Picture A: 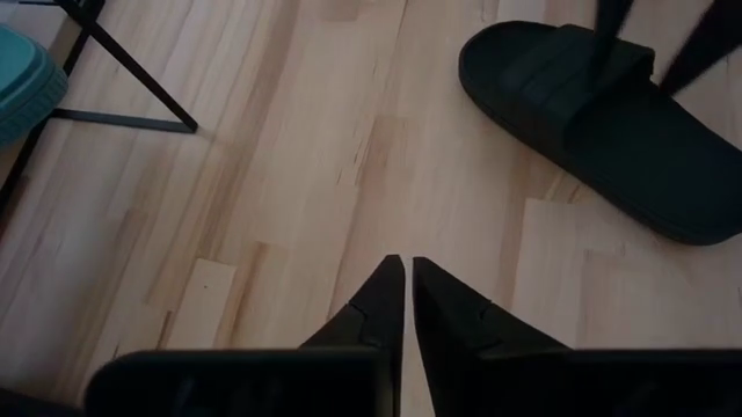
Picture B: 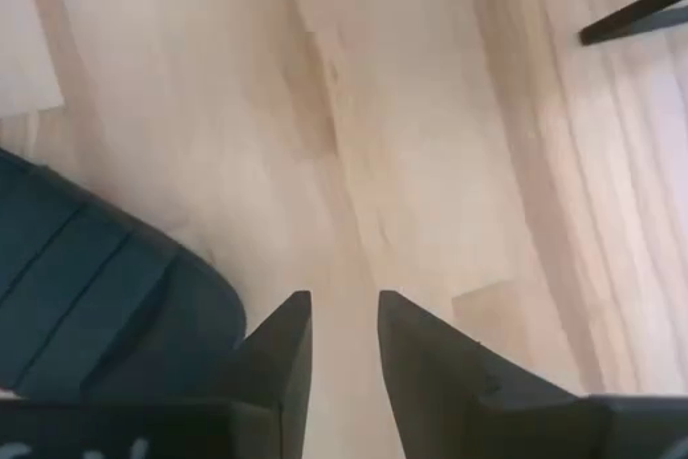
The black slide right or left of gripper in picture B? left
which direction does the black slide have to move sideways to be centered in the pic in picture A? left
